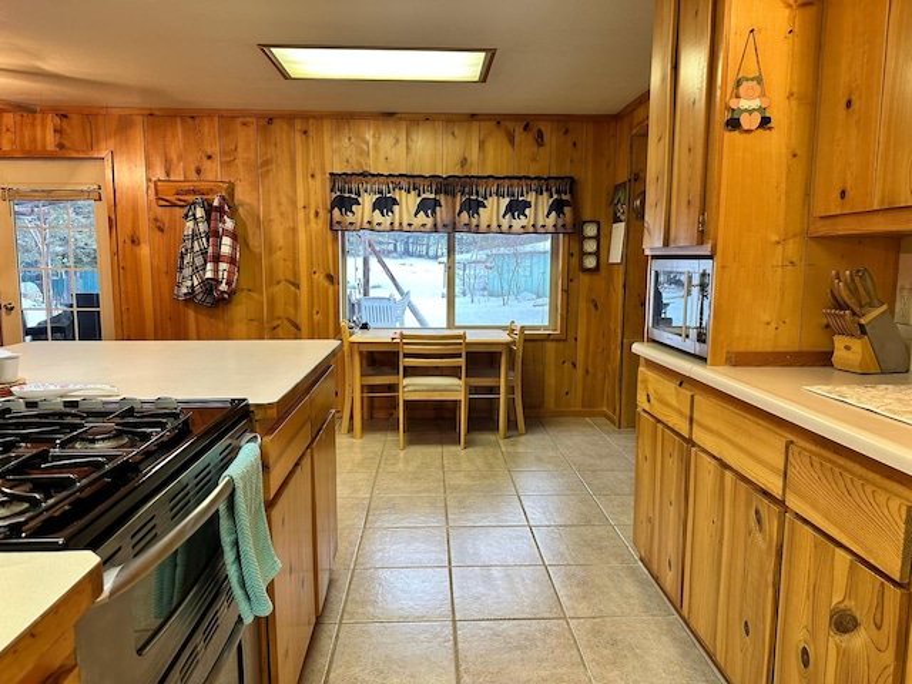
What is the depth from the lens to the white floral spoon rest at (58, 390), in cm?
148.7
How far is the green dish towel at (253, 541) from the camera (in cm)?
111.5
